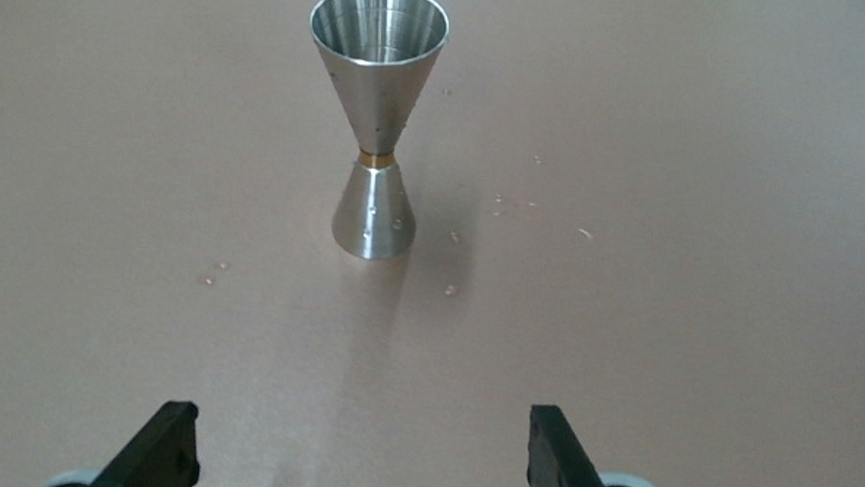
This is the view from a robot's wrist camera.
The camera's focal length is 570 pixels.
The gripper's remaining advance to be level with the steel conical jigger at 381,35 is 5.8 centimetres.
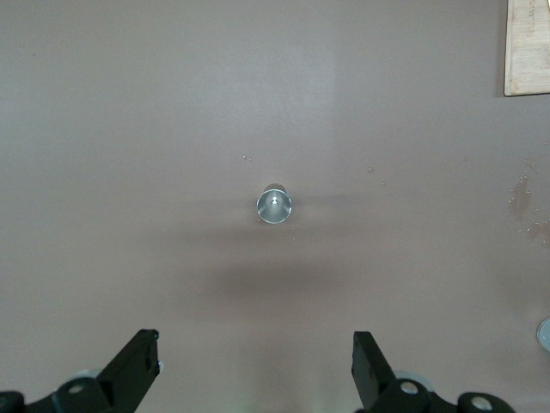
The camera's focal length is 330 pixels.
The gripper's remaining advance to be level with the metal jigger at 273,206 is 32.9 centimetres.
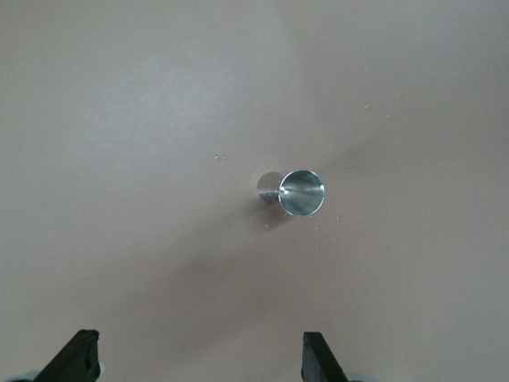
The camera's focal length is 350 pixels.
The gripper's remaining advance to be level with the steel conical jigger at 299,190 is 20.9 centimetres.
